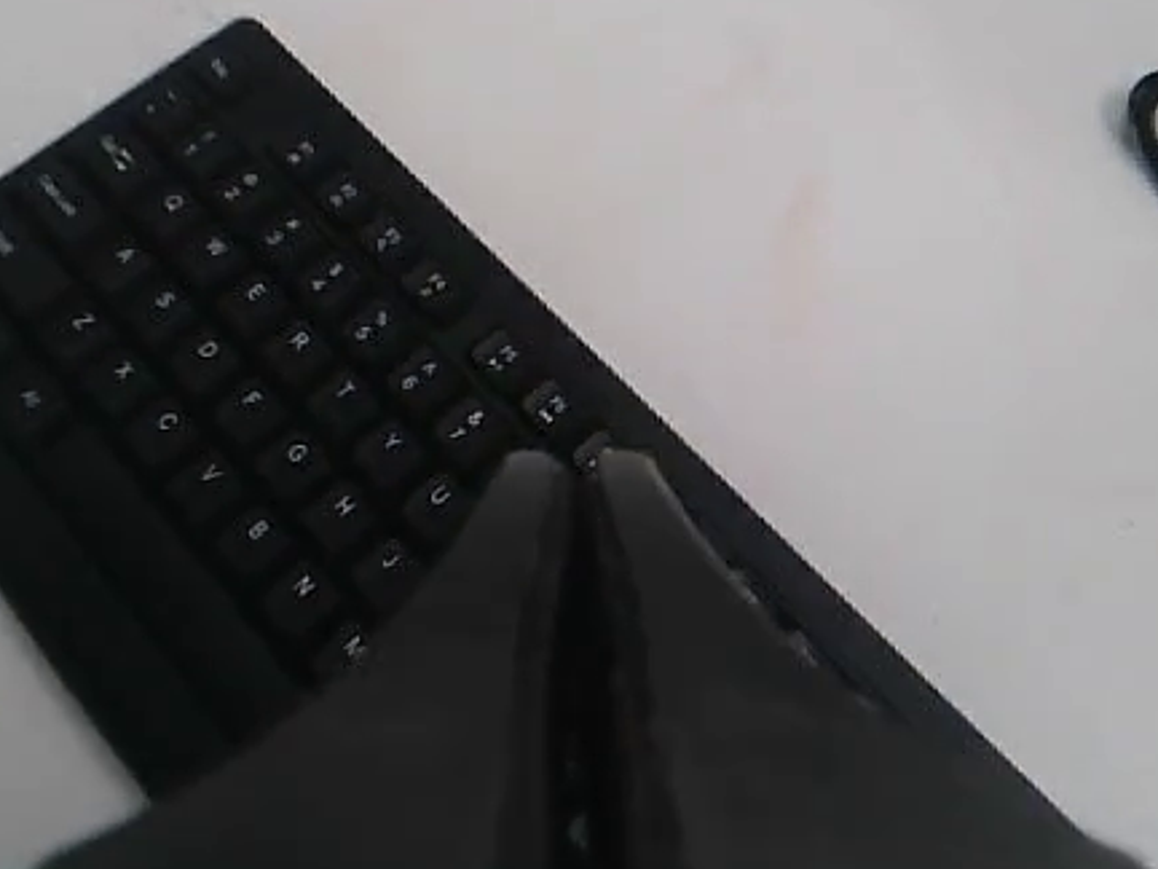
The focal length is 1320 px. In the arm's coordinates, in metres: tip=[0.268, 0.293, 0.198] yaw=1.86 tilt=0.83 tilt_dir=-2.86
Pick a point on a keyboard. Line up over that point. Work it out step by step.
Keyboard: pixel (207, 371)
Where the gripper would land: (535, 814)
Gap right in the picture: about -0.085 m
Gap up in the picture: about 0.103 m
Picture right, in the arm's axes = (cos(yaw), sin(yaw)) = (cos(1.86), sin(1.86)) = (-0.285, 0.958)
Picture up, in the arm's axes = (-sin(yaw), cos(yaw)) = (-0.958, -0.285)
Move = gap right * picture right + gap up * picture up = -0.085 * (-0.285, 0.958) + 0.103 * (-0.958, -0.285) = (-0.074, -0.111) m
Goal = tip + move = (0.268, 0.293) + (-0.074, -0.111) = (0.194, 0.182) m
Length of the move = sqrt((-0.074)^2 + (-0.111)^2) = 0.133 m
Lined up to begin with (within 0.02 m)? 0.133 >= 0.02, so no
